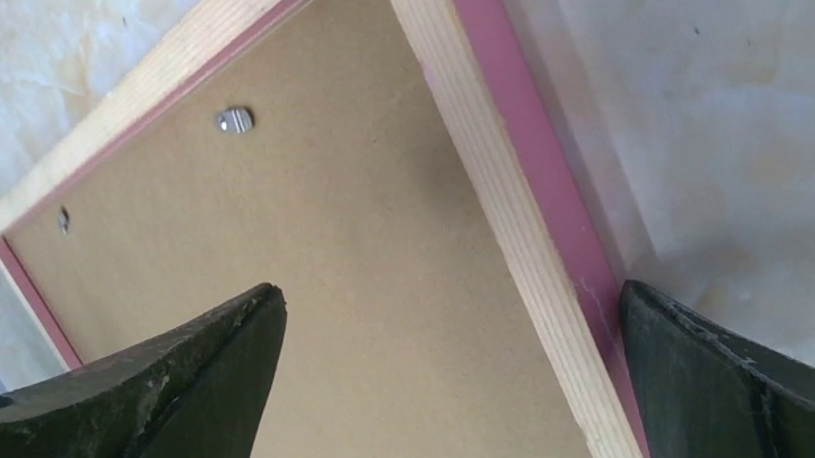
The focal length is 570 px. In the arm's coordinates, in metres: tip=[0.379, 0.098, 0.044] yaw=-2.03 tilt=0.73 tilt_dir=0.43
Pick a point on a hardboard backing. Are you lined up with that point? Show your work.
Hardboard backing: at (421, 434)
Spot straight below the gripper: (494, 259)
Offset right in the picture: about -0.030 m
Offset up in the picture: about -0.088 m
Picture right, in the arm's axes = (cos(yaw), sin(yaw)) = (cos(-2.03), sin(-2.03)) = (-0.443, -0.896)
Picture up, in the arm's axes = (-sin(yaw), cos(yaw)) = (0.896, -0.443)
Move = offset right * picture right + offset up * picture up = -0.030 * (-0.443, -0.896) + (-0.088) * (0.896, -0.443) = (-0.066, 0.066) m
New position = tip + move = (0.379, 0.098) + (-0.066, 0.066) = (0.313, 0.164) m
Distance to move = sqrt((-0.066)^2 + 0.066^2) = 0.093 m
Lined up (within 0.02 m)? 0.093 >= 0.02, so no
